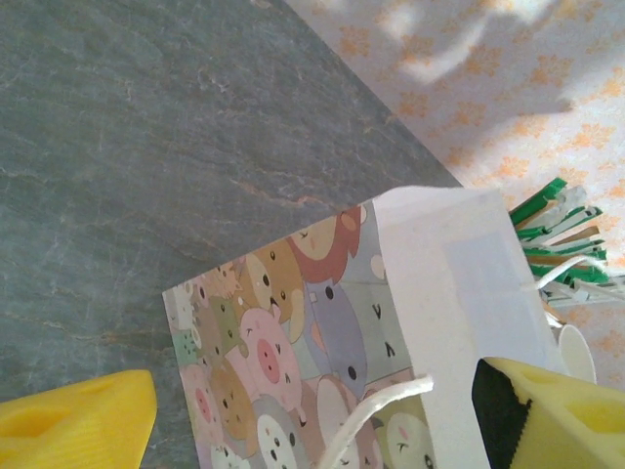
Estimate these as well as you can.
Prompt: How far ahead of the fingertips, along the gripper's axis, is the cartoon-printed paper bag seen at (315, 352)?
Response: 7.3 centimetres.

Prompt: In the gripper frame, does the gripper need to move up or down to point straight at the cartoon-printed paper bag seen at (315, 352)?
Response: Down.

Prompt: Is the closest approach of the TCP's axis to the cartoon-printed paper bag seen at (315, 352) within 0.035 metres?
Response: Nope.

